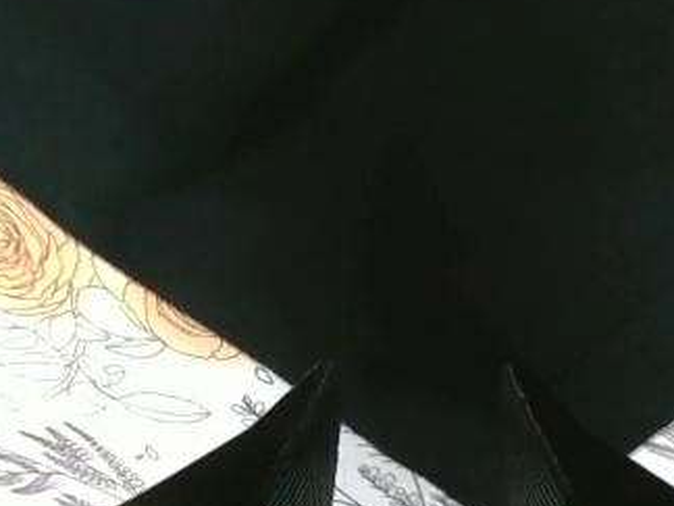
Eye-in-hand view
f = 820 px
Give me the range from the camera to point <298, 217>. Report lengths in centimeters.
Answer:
14.8 centimeters
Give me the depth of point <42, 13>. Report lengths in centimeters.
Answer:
14.1 centimeters
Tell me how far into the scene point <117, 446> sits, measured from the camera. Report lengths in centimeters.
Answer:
19.3 centimeters
